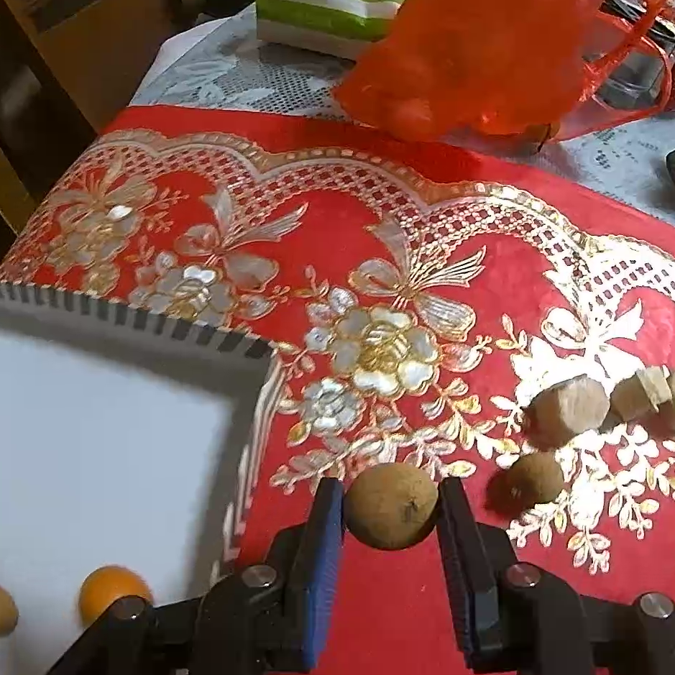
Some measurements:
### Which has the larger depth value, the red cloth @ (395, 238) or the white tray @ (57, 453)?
The red cloth

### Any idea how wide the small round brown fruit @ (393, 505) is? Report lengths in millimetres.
23 millimetres

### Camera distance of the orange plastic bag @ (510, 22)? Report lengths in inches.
7.2 inches

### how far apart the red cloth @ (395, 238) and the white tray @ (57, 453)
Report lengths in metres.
0.216 metres

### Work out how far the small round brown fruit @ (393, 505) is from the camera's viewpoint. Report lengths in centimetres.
10.7 centimetres

